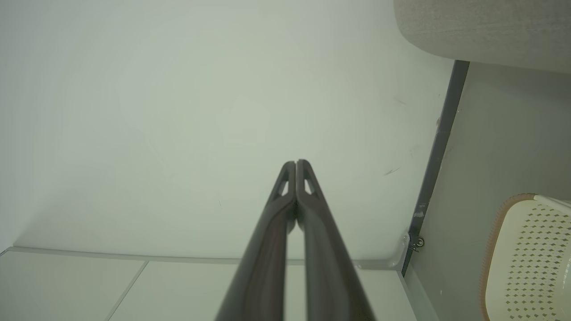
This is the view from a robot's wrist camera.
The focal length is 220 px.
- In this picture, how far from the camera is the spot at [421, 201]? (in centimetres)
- approximately 89.6 centimetres
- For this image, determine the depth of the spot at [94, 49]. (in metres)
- approximately 0.667 metres
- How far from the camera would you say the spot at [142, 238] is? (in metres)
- approximately 1.052 metres
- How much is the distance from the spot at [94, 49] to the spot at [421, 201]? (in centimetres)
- approximately 128.5 centimetres
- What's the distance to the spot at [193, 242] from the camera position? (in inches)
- approximately 41.2 inches
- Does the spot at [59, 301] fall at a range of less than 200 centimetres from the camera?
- yes
